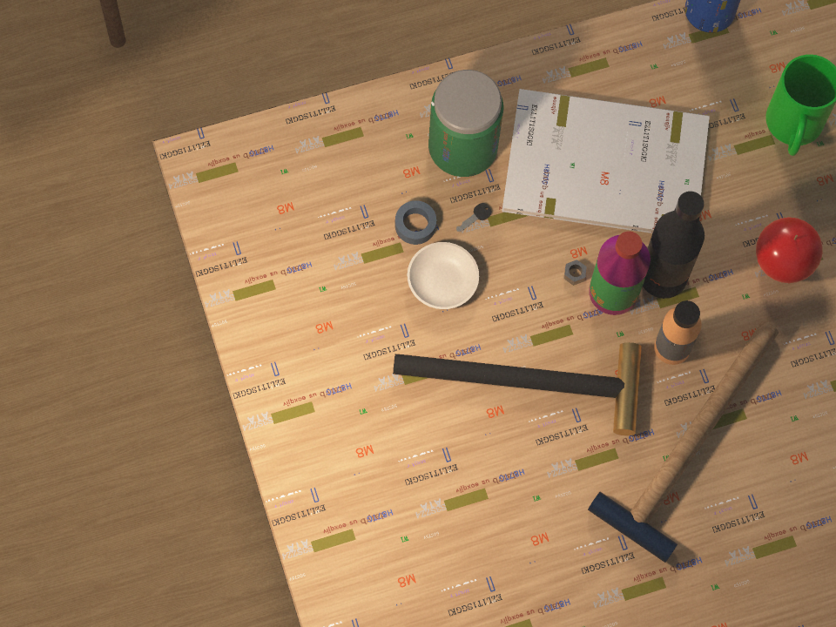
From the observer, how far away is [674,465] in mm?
2478

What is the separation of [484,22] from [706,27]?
1096 millimetres

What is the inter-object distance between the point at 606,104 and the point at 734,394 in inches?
16.27

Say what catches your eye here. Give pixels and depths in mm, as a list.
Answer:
- jar [465,123]: 2499 mm
- bottle [678,333]: 2457 mm

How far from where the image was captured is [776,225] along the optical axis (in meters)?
2.544

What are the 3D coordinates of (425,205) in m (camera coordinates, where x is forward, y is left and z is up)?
(2.592, -0.009, 0.135)

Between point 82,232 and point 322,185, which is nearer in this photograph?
point 322,185

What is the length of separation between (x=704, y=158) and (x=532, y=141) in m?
0.217

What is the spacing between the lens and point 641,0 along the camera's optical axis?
3767 millimetres

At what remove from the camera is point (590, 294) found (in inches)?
101.04

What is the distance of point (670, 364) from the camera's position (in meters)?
2.548

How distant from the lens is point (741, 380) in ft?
8.267

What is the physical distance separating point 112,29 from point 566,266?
1.359 m

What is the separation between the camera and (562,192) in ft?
8.561

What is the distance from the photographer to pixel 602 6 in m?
3.761

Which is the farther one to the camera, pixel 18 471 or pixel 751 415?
pixel 18 471

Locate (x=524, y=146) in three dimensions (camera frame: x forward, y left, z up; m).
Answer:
(2.629, -0.134, 0.210)
